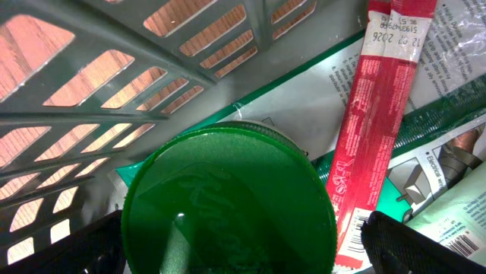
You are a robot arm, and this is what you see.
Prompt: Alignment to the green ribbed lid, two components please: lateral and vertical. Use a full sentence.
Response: In the plane at right angles to the fingers, the tool must move to align with the green ribbed lid by 0.4cm left and 2.1cm up.

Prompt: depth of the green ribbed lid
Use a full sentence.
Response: The green ribbed lid appears at a camera distance of 7.1cm.

